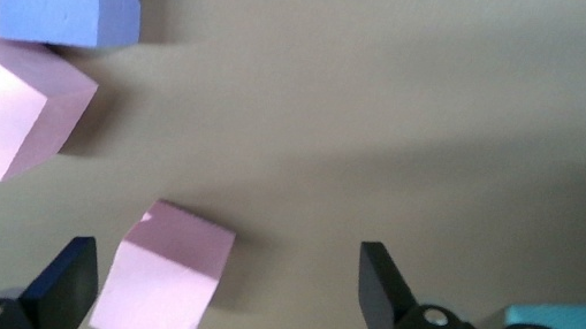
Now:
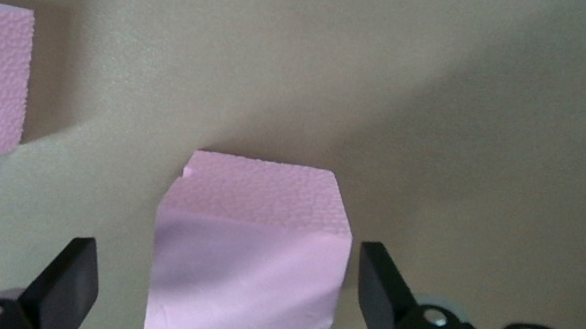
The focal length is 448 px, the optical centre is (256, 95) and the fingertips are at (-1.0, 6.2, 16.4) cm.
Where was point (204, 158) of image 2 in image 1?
[159, 207]
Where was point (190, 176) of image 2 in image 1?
[146, 220]
